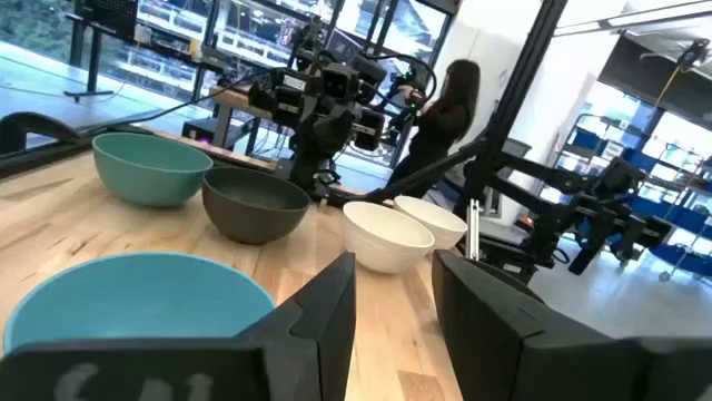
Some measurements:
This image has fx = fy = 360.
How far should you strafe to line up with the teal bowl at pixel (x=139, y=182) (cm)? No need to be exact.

Left by 29 cm.

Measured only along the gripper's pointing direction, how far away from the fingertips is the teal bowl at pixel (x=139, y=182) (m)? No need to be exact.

0.34 m.

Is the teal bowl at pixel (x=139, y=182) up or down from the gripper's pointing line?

Down.

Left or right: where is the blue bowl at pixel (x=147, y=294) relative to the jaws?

Left.

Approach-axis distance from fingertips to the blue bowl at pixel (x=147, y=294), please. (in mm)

145 mm.

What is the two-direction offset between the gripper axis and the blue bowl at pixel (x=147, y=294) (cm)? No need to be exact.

Left by 18 cm and down by 11 cm.

